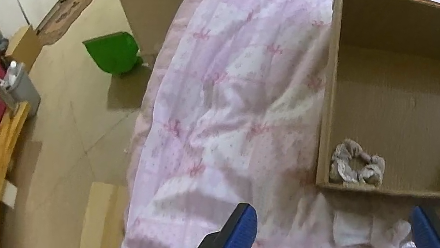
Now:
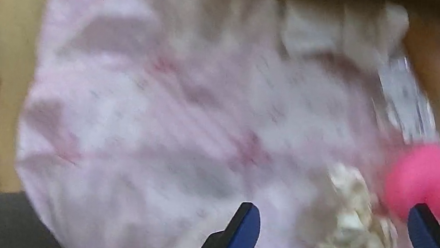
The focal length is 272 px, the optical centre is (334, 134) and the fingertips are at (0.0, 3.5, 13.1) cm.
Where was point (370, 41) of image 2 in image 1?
[387, 239]
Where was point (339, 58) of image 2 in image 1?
[368, 247]
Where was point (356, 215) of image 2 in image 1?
out of view
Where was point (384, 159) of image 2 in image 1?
out of view
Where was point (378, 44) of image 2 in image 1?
[393, 241]
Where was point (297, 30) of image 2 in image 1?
[343, 232]
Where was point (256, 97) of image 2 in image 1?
out of view
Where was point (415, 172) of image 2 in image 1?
out of view
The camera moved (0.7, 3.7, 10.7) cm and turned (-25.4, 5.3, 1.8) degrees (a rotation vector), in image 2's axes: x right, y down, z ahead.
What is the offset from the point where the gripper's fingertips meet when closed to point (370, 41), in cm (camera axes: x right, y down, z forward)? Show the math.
Same point in image 1: (387, 239)
Lens distortion: too large to triangulate
Depth ≈ 14.7 cm
Right of the camera ≈ 2.1 cm
Down from the camera ≈ -5.3 cm
From the fingertips = (right, down, depth) - fingertips = (2.1, -5.3, 14.7) - (0.0, 3.5, 13.1) = (2.1, -8.8, 1.6) cm
Would the fingertips close on that exact spot? no
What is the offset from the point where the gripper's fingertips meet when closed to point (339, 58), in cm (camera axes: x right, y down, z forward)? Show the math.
Same point in image 1: (368, 247)
Lens distortion: too large to triangulate
Depth ≈ 16.6 cm
Right of the camera = (x - centre x) * depth / focal length = (339 - 334) * 16.6 / 272 = 0.3 cm
Down from the camera = (y - centre y) * depth / focal length = (58 - 134) * 16.6 / 272 = -4.6 cm
From the fingertips = (right, down, depth) - fingertips = (0.3, -4.6, 16.6) - (0.0, 3.5, 13.1) = (0.3, -8.1, 3.5) cm
Would the fingertips close on that exact spot? no
